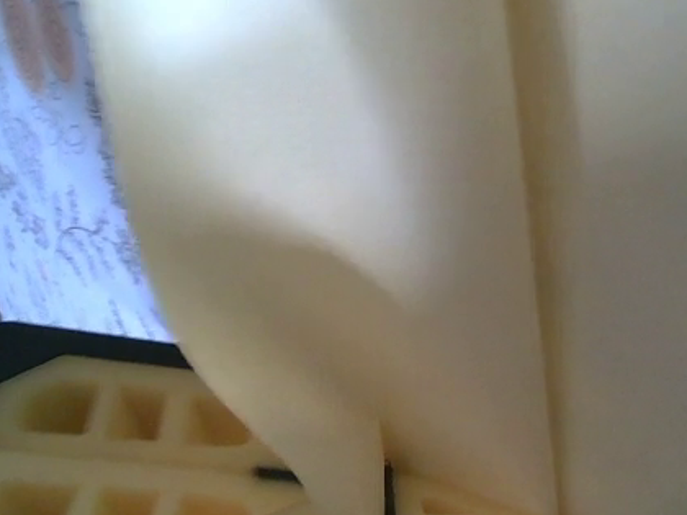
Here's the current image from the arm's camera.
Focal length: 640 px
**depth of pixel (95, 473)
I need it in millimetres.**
90 millimetres, roughly.

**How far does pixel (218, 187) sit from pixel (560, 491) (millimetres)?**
Straight line: 54 millimetres.

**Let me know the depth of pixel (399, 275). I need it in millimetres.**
Roughly 71 millimetres.

